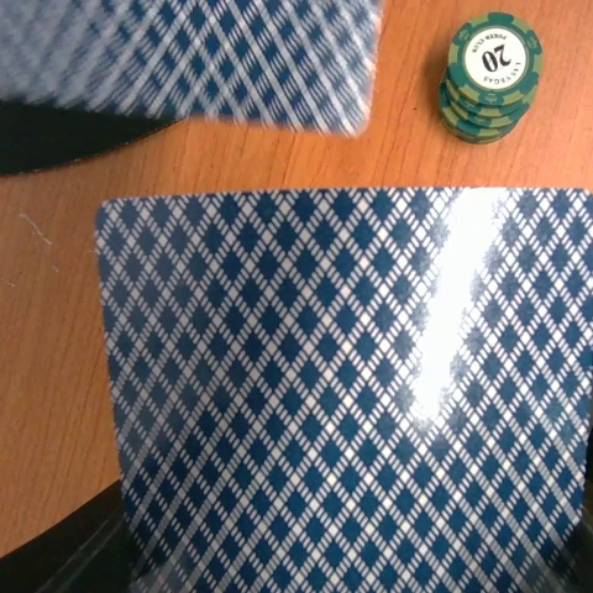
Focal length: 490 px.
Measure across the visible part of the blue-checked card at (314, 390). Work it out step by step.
Physical size ≈ 6.2 cm
Edge pixels: (111, 390), (589, 390)
Size in the image = 589 − 111 = 478 px
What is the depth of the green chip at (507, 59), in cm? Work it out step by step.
Physical size ≈ 3.9 cm
Edge pixels: (449, 59), (542, 59)
Size in the image = 542 − 449 = 93 px
Distance from the camera = focal length × physical size ÷ size in the image = 490 × 3.9 ÷ 93 = 20.5 cm
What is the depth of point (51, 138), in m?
0.23
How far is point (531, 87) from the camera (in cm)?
20.2
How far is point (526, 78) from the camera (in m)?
0.20
